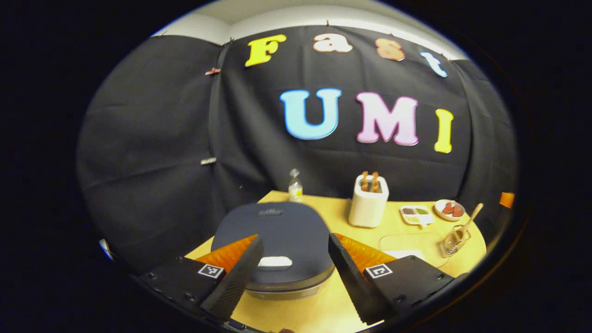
* **the surface at column 253, row 138 or the surface at column 325, row 102 in front:** The surface at column 325, row 102
* **camera distance difference the surface at column 362, row 138 vs the surface at column 336, row 262:** 22.7 inches
* **range to the surface at column 198, row 125:** 29.7 inches
